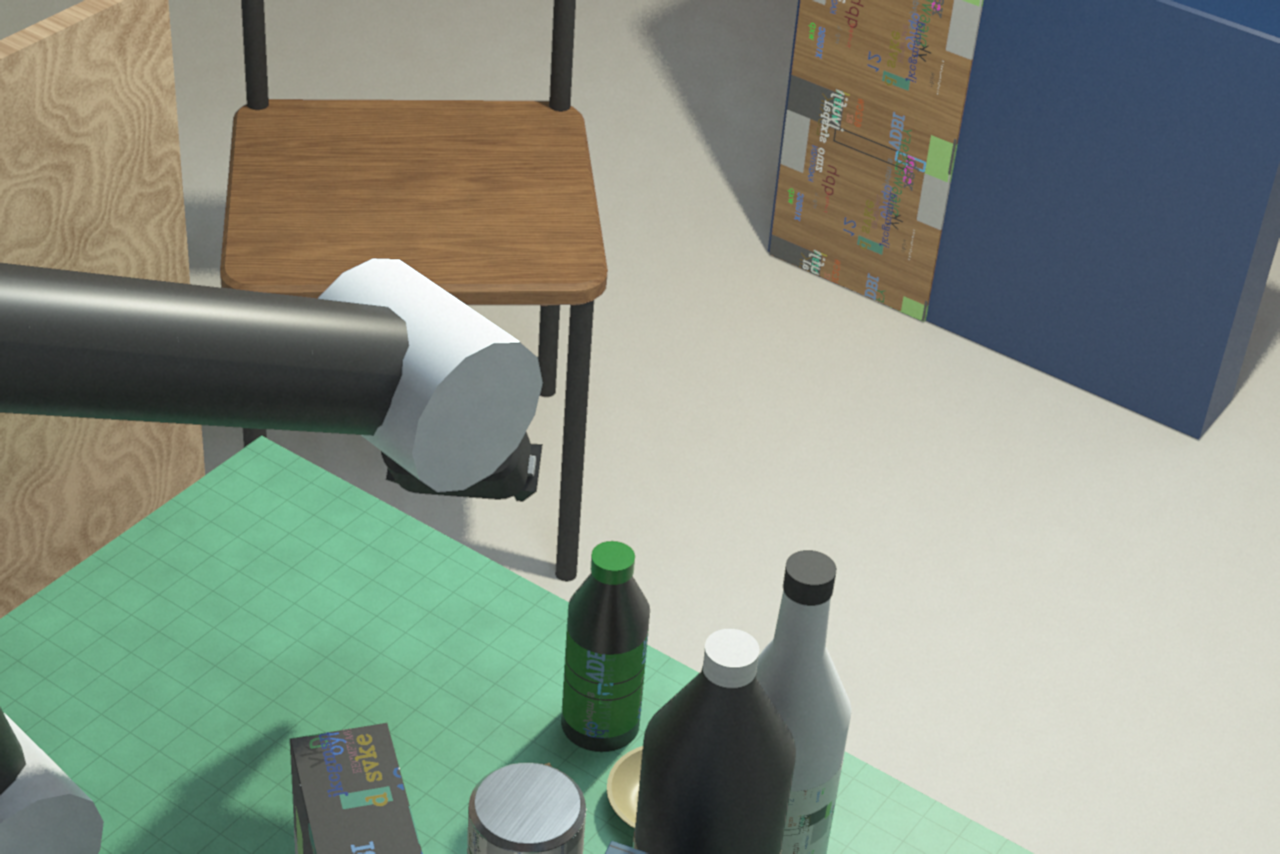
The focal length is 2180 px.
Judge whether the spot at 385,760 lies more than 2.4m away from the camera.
no
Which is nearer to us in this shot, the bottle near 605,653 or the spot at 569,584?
the bottle near 605,653
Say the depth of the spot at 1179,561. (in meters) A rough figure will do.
2.9m
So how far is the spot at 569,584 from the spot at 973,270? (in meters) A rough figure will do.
0.8m
